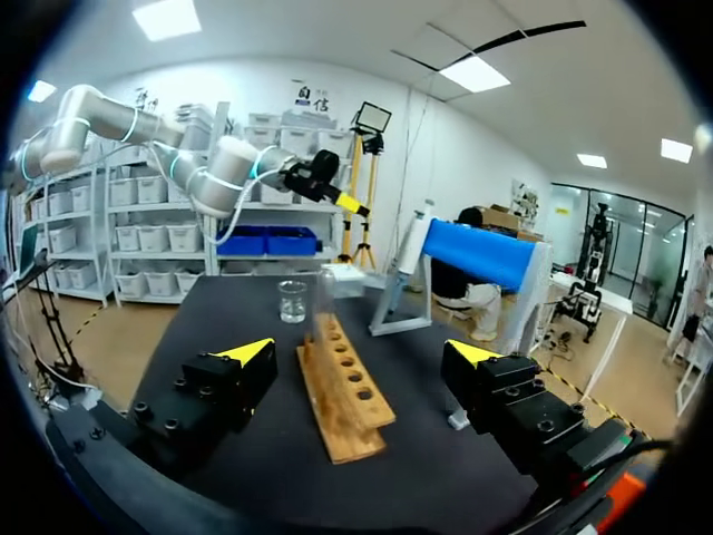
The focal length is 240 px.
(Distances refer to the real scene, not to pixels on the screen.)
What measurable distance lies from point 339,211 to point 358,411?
1.92 meters

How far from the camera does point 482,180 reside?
3213 mm

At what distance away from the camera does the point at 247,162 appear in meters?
0.42

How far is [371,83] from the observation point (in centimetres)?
222.6

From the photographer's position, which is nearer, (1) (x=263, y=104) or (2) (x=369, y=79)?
(1) (x=263, y=104)

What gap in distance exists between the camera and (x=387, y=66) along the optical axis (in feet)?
6.46

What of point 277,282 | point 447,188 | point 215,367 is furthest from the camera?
point 447,188

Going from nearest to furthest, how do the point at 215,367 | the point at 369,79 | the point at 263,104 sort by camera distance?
the point at 215,367 < the point at 263,104 < the point at 369,79

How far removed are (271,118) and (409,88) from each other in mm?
1883

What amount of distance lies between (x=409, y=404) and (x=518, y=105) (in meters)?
3.48

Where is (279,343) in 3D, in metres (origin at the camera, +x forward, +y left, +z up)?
(0.430, 0.165, -0.167)

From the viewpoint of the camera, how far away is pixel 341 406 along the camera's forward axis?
0.28 metres

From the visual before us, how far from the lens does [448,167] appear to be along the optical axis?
9.548 ft

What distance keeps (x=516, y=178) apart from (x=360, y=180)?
321.4 centimetres

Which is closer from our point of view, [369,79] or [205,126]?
[205,126]

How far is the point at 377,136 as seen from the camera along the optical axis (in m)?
1.92

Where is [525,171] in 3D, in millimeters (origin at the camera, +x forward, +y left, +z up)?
(3643, -3306, 1802)

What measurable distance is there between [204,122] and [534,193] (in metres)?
5.64

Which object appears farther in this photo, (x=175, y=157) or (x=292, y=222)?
(x=292, y=222)

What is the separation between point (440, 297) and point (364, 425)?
65.16 inches

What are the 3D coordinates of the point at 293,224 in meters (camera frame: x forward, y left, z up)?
(2.387, 0.712, 0.378)

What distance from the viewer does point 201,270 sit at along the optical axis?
1.85m

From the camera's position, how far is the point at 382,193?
263.2cm
